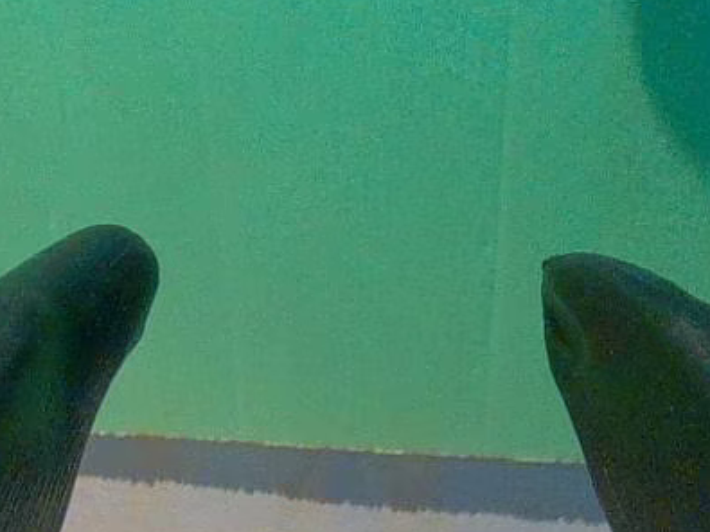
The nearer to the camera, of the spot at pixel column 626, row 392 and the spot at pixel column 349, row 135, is the spot at pixel column 626, row 392.
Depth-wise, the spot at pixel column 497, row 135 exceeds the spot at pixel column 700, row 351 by 12.6 cm.
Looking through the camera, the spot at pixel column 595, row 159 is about 20.6 cm away.
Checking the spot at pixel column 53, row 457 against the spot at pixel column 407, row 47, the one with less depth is the spot at pixel column 53, row 457.
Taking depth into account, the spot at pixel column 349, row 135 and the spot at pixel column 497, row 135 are 4.0 cm apart.
